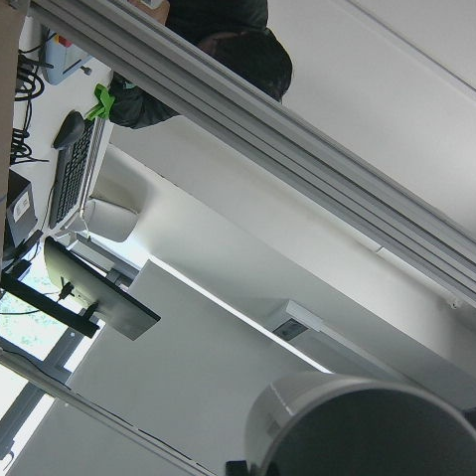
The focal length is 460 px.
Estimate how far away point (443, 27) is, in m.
2.044
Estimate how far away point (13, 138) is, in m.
0.794
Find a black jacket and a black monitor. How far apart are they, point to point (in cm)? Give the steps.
Black jacket: pixel (194, 19), depth ≈ 118.9 cm
Black monitor: pixel (119, 309), depth ≈ 114.2 cm
Difference across the image ≈ 76.2 cm
Depth difference = 118.9 − 114.2 = 4.7 cm
Distance = √(difference across the image² + depth difference²) = √(76.2² + 4.7²) = 76.3 cm
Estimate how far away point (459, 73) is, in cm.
214.4
